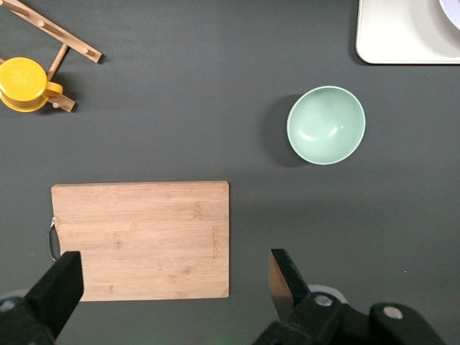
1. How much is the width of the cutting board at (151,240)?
~32.3 centimetres.
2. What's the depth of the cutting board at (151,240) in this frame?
~61.4 centimetres.
